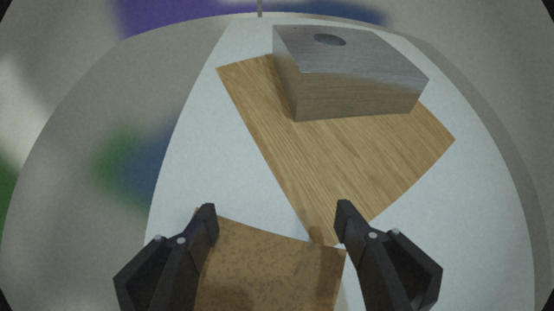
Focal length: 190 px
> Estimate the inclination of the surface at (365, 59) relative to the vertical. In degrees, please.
90
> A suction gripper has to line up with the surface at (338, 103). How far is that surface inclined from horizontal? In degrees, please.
90
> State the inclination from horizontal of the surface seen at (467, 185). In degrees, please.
0
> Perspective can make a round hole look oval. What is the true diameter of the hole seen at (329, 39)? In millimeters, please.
54
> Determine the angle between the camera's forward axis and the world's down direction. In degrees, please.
34
